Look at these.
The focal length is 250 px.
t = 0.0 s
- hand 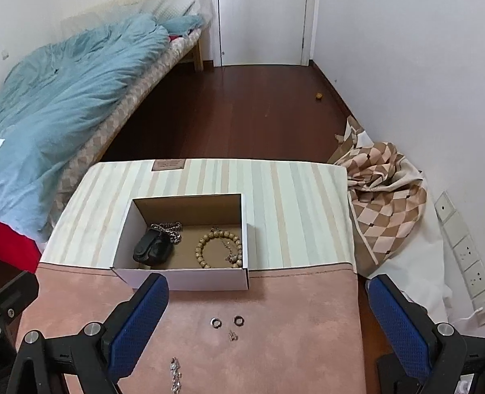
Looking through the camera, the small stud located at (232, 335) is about 11.3 inches away.
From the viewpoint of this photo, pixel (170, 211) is 15.0 inches away.
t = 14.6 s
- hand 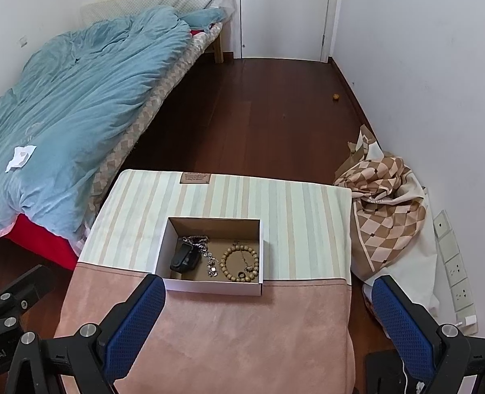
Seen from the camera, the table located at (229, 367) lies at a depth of 13.4 inches.
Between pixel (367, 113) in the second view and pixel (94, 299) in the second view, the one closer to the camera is pixel (94, 299) in the second view.
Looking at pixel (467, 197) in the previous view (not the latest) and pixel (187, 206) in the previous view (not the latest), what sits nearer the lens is pixel (187, 206) in the previous view (not the latest).
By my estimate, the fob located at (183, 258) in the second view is 16.3 inches from the camera.
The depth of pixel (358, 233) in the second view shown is 30.6 inches.
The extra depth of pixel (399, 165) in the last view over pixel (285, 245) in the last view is 13.0 inches.
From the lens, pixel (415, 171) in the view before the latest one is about 27.7 inches away.
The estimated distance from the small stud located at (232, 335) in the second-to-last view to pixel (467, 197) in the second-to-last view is 28.1 inches.
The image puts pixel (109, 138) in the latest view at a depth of 25.2 inches.
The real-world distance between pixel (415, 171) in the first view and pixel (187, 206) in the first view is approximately 29.9 inches.
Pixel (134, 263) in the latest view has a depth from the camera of 18.5 inches.
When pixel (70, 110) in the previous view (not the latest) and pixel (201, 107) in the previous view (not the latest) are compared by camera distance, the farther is pixel (201, 107) in the previous view (not the latest).
